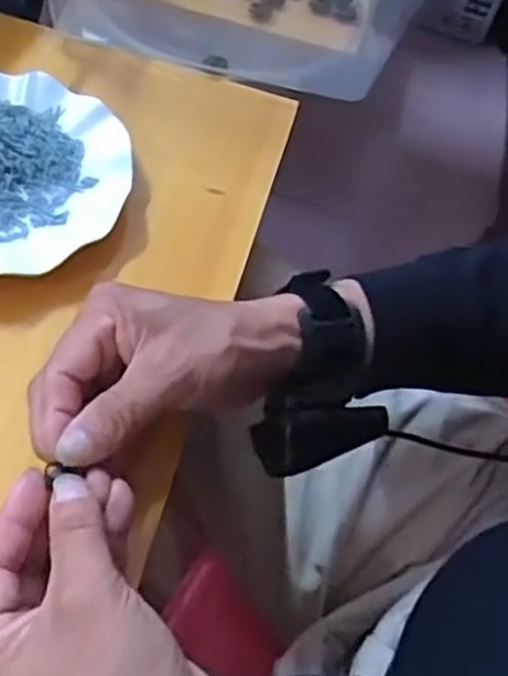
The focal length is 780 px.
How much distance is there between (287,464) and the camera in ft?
1.33

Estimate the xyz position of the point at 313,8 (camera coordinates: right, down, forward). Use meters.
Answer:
(0.058, -0.308, 0.692)

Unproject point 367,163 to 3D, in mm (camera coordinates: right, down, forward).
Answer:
(216, -337, 1477)

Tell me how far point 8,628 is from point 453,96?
1.48 meters

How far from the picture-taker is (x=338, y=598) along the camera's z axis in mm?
512

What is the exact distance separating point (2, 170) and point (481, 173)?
122.7 cm

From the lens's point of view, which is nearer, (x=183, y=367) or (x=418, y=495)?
(x=183, y=367)

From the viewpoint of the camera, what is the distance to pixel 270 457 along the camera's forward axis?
41.1cm

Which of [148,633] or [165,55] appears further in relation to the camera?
[165,55]

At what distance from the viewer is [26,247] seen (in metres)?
0.46

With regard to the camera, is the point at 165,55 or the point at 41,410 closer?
the point at 41,410

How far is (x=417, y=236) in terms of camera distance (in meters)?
1.49

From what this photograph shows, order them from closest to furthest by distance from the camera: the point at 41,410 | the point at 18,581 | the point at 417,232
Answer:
the point at 18,581 < the point at 41,410 < the point at 417,232

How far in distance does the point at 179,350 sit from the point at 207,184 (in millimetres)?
209

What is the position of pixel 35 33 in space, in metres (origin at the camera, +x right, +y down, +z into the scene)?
(-0.178, -0.249, 0.589)

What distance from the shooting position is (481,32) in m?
1.56

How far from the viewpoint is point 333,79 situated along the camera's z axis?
60.1cm

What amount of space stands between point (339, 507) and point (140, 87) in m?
0.33

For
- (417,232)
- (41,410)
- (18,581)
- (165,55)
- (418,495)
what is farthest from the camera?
(417,232)

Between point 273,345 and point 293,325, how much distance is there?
14 mm

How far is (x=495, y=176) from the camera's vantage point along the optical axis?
60.00 inches

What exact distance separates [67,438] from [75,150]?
23.4 centimetres

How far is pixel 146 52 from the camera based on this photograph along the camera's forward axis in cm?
58.4
